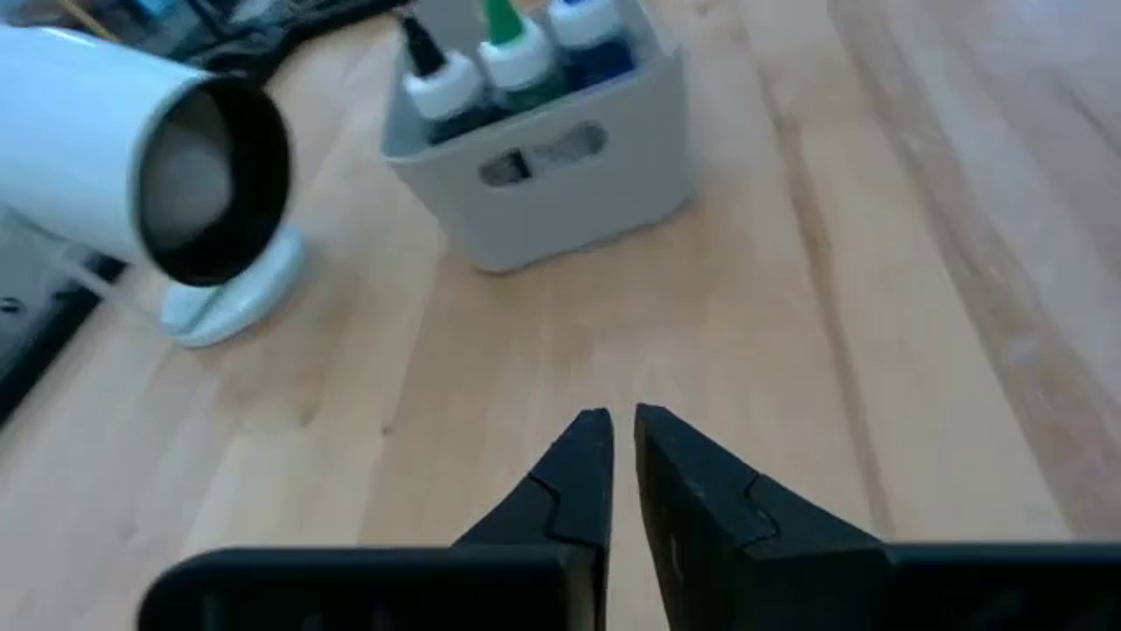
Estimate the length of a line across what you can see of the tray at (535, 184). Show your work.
Actual size ≈ 12.2 cm
Edges: (402, 179), (683, 103)
Size in the image = √((683 − 402)² + (179 − 103)²) = 291 px
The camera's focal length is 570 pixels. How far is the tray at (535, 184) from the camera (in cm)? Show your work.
Depth = focal length × actual size / size in the image = 570 × 12.2 / 291 = 23.9 cm
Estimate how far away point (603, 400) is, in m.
0.227
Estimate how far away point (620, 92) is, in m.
0.222
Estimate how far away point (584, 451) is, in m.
0.083
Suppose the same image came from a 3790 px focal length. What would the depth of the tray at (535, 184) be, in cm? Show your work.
Depth = focal length × actual size / size in the image = 3790 × 12.2 / 291 = 158.9 cm
